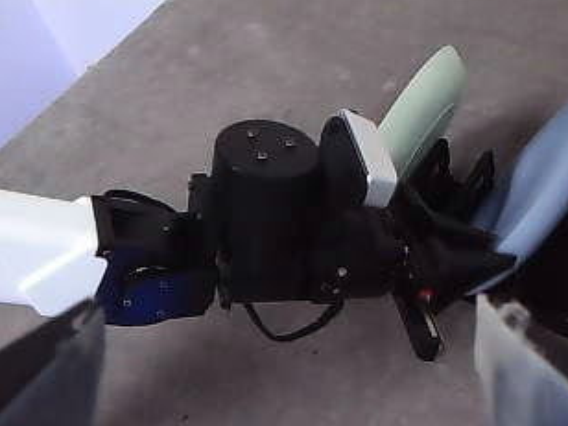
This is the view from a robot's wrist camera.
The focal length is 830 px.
How far is the spot at pixel (109, 15) from where the picture was taken? Answer in a sentence.
Judging by eye, the spot at pixel (109, 15) is 1594 mm from the camera.
What distance separates the spot at pixel (402, 17) from the spot at pixel (559, 404)? Answer in a sentence.
The direct distance between the spot at pixel (402, 17) and the spot at pixel (559, 404) works out to 930 mm.
Tell me how far into the scene the spot at pixel (402, 17) sits, measured from the camera. Answer in a sentence.
Judging by eye, the spot at pixel (402, 17) is 992 mm from the camera.
What depth does the camera see the spot at pixel (559, 404) at? Answer in a sentence.
The z-distance from the camera to the spot at pixel (559, 404) is 106 mm.
